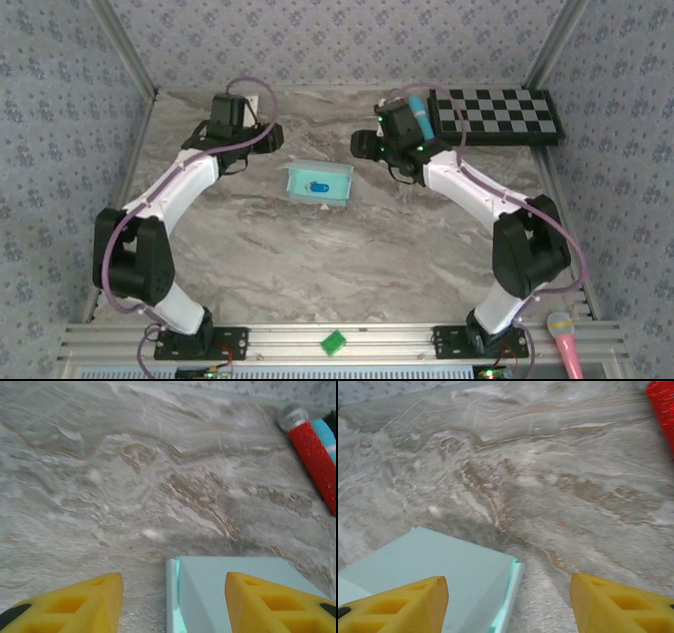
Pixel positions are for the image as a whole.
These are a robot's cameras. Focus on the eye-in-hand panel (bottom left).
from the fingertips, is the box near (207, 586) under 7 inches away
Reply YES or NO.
YES
